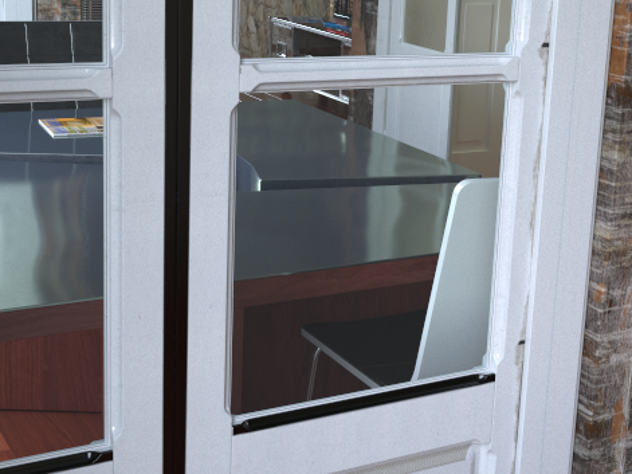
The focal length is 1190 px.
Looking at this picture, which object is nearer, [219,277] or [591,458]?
[219,277]

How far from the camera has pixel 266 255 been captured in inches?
58.2

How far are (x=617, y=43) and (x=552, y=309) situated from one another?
389 millimetres

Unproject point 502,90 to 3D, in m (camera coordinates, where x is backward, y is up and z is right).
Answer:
(-1.57, 0.20, 0.25)

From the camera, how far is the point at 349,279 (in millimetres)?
1544

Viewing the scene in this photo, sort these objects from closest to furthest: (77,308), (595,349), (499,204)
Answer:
(77,308) < (499,204) < (595,349)

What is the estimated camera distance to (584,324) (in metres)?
1.74

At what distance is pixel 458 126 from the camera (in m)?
1.56

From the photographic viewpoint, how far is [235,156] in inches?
56.0

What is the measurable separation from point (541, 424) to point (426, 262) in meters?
0.33

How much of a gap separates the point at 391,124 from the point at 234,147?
0.71 feet

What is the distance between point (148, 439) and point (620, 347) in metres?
0.72

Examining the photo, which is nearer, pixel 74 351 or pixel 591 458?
pixel 74 351

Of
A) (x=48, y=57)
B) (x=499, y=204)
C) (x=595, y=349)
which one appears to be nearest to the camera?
(x=48, y=57)

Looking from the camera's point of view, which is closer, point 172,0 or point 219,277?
point 172,0

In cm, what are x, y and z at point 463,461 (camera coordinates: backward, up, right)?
(-171, -32, 21)

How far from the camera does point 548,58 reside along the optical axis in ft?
5.17

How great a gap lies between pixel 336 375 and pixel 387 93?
38cm

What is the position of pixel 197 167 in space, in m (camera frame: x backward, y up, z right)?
(-1.39, 0.08, -0.14)

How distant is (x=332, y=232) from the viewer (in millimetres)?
1514

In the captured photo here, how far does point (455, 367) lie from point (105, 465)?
1.64ft

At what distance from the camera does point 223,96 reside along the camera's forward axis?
1378 millimetres

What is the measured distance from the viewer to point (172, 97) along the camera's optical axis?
135 centimetres
